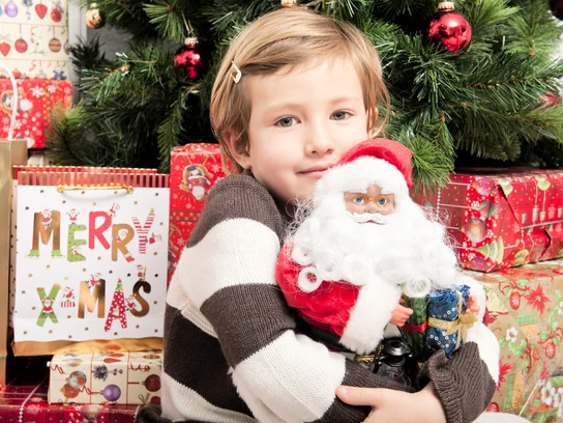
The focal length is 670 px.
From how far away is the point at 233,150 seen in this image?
98cm

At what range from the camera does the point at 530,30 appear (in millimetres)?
1485

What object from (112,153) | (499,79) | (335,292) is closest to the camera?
(335,292)

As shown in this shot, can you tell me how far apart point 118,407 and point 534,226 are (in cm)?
91

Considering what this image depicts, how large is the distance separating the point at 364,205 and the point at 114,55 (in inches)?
46.2

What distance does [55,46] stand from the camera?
1566 millimetres

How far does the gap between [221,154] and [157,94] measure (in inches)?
16.3

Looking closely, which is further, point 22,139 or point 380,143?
point 22,139

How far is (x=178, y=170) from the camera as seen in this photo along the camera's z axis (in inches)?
48.2

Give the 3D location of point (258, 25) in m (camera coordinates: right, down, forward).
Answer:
(-0.03, -0.26, 0.95)

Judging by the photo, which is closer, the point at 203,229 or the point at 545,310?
the point at 203,229

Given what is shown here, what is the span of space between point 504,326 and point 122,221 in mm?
725

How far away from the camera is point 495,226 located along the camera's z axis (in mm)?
1307

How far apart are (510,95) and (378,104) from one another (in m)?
0.26

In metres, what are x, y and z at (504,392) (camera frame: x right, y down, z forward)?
(0.40, 0.33, 1.22)

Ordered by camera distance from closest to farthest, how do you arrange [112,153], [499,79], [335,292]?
[335,292] < [499,79] < [112,153]

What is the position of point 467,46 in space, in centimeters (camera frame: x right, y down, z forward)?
(33, -30, 121)

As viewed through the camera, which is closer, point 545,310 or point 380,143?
point 380,143

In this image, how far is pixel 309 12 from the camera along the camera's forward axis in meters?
0.98

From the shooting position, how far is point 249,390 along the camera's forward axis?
0.79 meters

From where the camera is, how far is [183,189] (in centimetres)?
123

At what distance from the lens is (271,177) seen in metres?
0.90

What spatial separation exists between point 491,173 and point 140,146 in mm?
807
